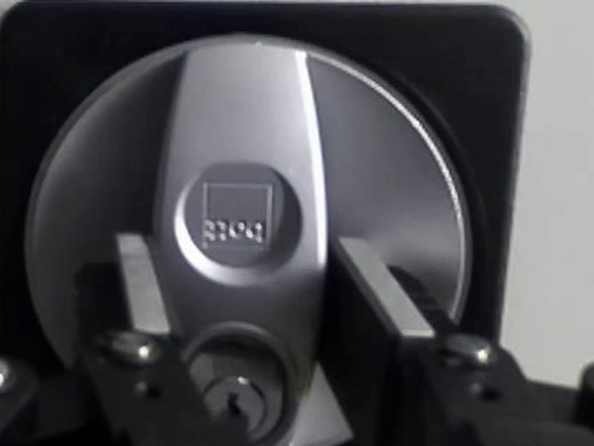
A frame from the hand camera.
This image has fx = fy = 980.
Input: distance from camera to pixel <430, 411>?
Output: ~12.6 centimeters
Input: Find the depth of the round silver knob at <242, 113>.
Output: ~16.3 centimeters
Input: How far from the camera would you say the black square plate at <50, 39> is?
Output: ~16.6 centimeters
